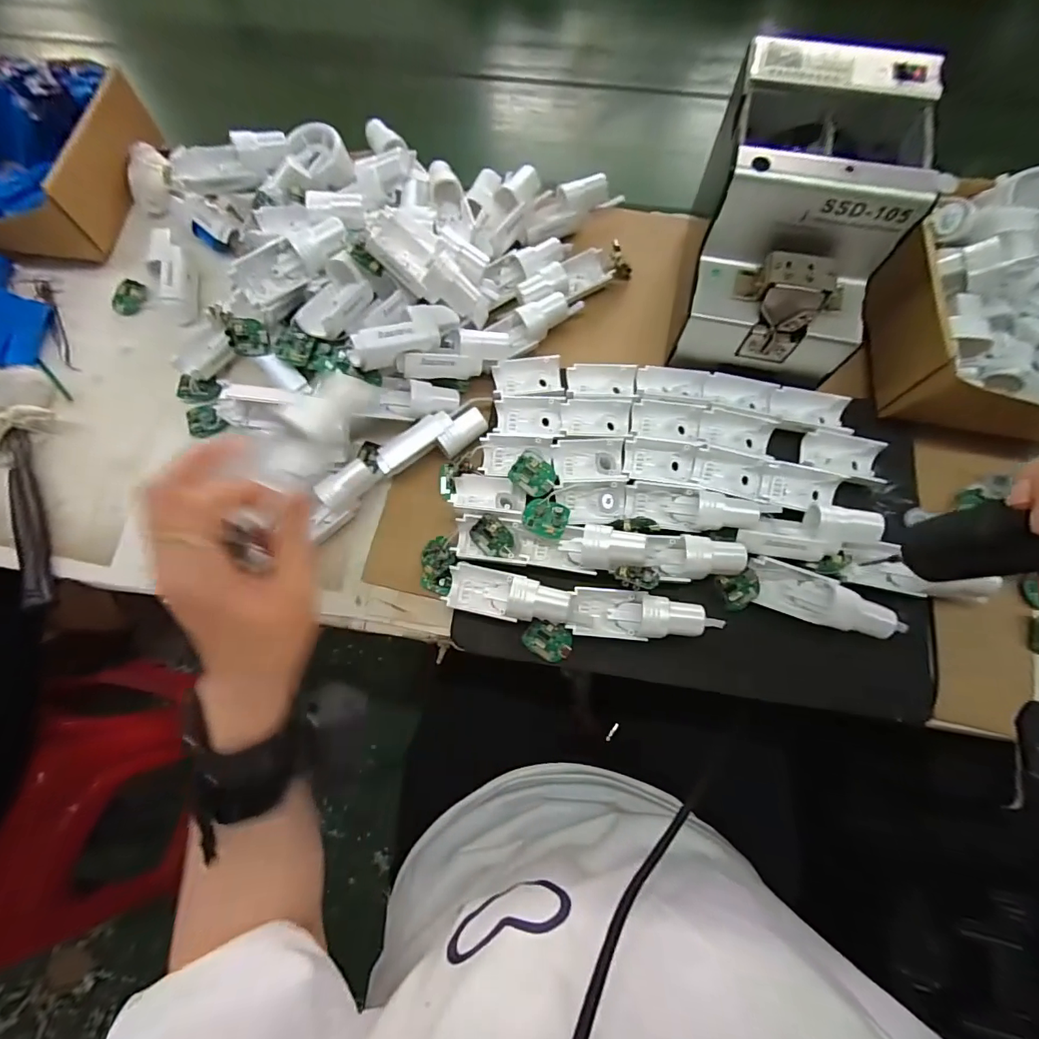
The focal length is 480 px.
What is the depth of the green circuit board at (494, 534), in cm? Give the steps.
Opposite edges: (470, 536), (514, 536)
Real size: about 3.3 cm
Size in the image = 514 - 470 = 44 px
Distance from the camera = focal length * real size / size in the image = 480 * 3.3 / 44 = 36.0 cm
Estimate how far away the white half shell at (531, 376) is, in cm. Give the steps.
Opposite edges: (492, 379), (561, 374)
Real size: about 5.8 cm
Size in the image = sqrt((561 - 492)^2 + (379 - 374)^2) = 69 px
Distance from the camera = focal length * real size / size in the image = 480 * 5.8 / 69 = 40.3 cm
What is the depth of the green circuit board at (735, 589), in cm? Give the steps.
Opposite edges: (721, 596), (759, 583)
Real size: about 2.9 cm
Size in the image = sqrt((759 - 721)^2 + (596 - 583)^2) = 40 px
Distance from the camera = focal length * real size / size in the image = 480 * 2.9 / 40 = 34.8 cm
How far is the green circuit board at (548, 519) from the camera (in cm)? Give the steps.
Opposite edges: (521, 517), (569, 517)
Real size: about 3.6 cm
Size in the image = 569 - 521 = 48 px
Distance from the camera = focal length * real size / size in the image = 480 * 3.6 / 48 = 36.0 cm
